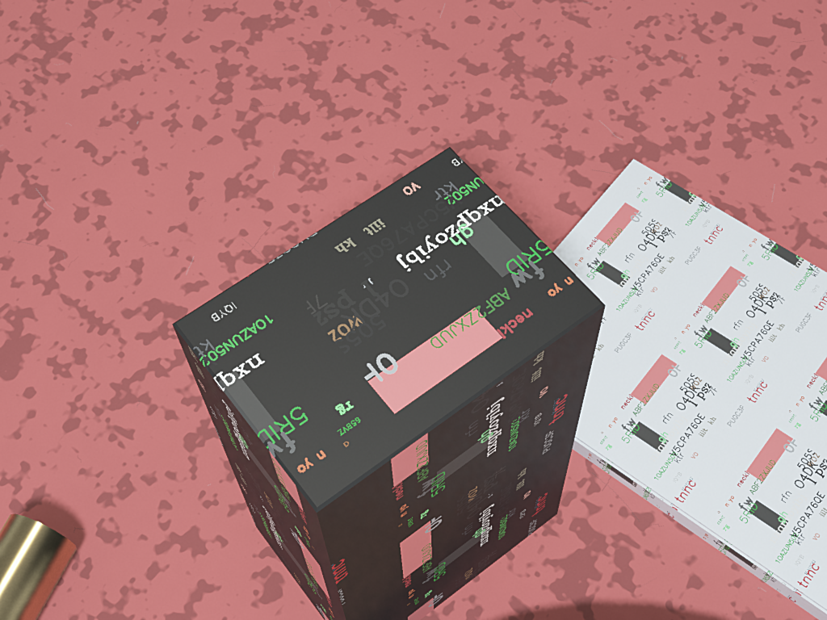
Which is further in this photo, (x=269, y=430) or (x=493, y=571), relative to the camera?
(x=493, y=571)

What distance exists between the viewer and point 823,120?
0.541 metres

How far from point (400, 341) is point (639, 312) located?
7.79 inches

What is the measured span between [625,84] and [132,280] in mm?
238

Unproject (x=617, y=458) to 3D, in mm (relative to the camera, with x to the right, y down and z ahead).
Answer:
(77, 56, 454)

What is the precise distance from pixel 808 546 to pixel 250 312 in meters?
0.236

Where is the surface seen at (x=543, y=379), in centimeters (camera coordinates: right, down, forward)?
(3.5, 1.9, 32.5)

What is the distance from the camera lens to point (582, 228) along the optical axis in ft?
1.654

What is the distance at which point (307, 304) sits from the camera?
12.43 inches

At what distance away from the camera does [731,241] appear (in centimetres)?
49.9

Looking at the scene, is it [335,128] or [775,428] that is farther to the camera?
[335,128]

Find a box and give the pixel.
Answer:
(400, 391)

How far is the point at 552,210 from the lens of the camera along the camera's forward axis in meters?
0.521

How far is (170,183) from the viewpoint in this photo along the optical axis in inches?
20.96

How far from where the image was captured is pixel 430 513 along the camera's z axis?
34.8 cm

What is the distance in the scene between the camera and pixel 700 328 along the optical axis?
0.480 meters

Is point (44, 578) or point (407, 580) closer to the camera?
point (407, 580)

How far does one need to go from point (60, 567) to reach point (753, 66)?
0.371 m
